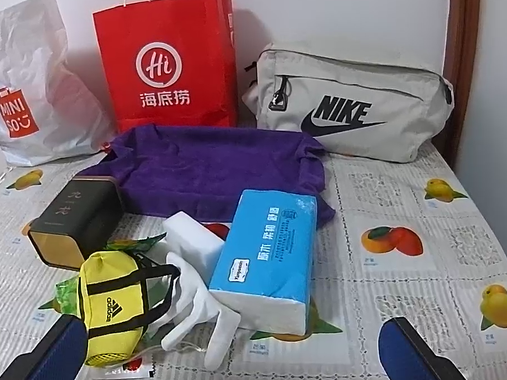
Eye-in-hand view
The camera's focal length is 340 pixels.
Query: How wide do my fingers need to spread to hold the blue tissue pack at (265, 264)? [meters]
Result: Approx. 0.087 m.
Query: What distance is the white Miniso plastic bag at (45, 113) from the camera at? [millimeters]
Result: Approx. 529 mm.
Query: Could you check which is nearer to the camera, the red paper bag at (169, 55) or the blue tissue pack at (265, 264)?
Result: The blue tissue pack.
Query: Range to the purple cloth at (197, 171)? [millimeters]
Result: Approx. 549 mm.
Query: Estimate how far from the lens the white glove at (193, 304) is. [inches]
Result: Approx. 11.7 in.
